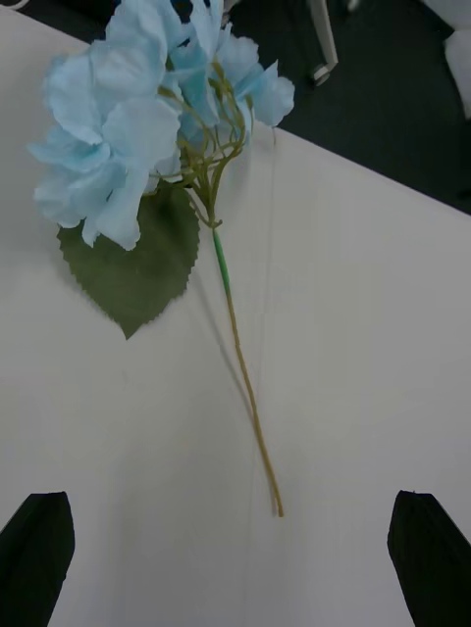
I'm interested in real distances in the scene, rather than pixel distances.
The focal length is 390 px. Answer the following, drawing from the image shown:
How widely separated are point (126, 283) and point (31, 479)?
0.375ft

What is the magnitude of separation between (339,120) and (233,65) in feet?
4.37

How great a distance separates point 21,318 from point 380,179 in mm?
316

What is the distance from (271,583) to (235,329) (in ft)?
0.57

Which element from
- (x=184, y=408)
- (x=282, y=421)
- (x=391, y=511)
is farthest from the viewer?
(x=391, y=511)

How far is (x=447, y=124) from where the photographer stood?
1707 millimetres

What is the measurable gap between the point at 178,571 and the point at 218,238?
0.20 metres

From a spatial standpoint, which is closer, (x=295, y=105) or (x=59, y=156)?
(x=59, y=156)

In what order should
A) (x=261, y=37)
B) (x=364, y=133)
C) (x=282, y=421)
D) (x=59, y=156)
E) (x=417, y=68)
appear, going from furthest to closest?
1. (x=417, y=68)
2. (x=364, y=133)
3. (x=261, y=37)
4. (x=282, y=421)
5. (x=59, y=156)

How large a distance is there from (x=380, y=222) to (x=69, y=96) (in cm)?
28.0

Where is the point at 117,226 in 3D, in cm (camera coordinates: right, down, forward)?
(-4.9, -3.7, 16.1)

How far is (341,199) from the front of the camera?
0.33m

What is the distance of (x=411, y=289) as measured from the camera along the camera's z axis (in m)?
0.36

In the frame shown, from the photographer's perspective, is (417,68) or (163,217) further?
(417,68)

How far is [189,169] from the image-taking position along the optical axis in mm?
210

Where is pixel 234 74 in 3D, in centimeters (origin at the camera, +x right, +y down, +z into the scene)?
(0.0, -13.9, 22.1)

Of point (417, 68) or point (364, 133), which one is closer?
point (364, 133)

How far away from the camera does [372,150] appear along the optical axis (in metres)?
1.44

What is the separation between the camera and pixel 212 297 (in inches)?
10.11

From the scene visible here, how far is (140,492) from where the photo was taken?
0.22 meters

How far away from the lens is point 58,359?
0.21 meters

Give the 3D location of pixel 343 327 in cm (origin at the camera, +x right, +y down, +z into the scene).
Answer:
(9.0, 1.1, 31.3)

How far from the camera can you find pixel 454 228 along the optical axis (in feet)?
1.33
